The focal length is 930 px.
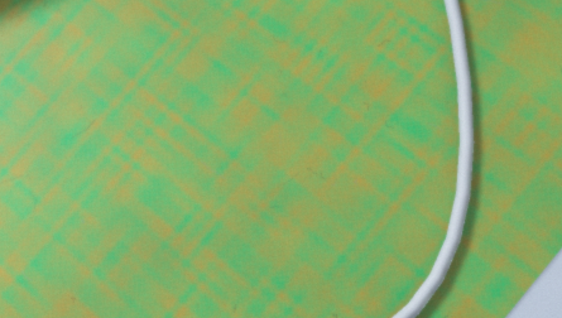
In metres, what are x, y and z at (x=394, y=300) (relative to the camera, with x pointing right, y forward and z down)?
(0.031, 0.258, 0.039)

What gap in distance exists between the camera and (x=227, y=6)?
0.945ft

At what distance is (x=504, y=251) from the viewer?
0.259 meters

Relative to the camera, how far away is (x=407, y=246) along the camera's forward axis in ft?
0.859

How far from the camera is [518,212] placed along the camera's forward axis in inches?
10.33

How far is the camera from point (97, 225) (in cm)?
27.1

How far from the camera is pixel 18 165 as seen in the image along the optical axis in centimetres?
27.8

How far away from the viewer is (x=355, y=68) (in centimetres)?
27.9

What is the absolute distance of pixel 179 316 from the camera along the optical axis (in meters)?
0.261

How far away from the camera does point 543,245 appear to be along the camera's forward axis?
25.9 centimetres
